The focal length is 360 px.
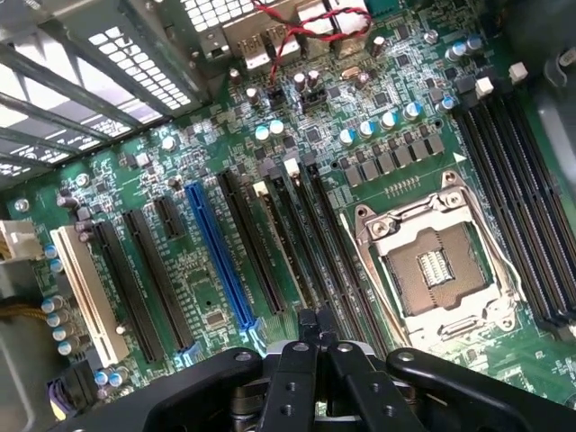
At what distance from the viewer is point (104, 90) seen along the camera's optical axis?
0.522ft

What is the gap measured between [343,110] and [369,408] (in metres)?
0.173

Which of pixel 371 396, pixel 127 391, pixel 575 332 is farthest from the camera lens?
pixel 127 391

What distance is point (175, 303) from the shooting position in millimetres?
213

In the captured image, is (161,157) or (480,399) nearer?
(480,399)

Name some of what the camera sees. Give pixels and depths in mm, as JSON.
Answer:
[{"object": "socket", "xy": [432, 271], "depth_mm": 210}]

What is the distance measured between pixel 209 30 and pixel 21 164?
0.418ft

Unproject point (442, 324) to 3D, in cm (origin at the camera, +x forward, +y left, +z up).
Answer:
(20.8, -9.2, -6.2)

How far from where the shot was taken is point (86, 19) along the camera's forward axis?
0.111 metres

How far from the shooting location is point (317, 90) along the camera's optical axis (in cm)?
20.2

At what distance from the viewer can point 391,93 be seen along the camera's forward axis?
0.691 ft

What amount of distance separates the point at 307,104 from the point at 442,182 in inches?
3.61

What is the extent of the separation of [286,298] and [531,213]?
154 mm

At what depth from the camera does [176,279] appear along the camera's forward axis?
217mm

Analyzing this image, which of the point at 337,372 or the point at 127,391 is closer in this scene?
the point at 337,372

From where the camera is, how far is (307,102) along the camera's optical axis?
20.2 cm

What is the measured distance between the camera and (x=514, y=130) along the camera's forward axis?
0.682ft

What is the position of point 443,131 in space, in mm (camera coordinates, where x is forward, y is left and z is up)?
(210, -93, 53)
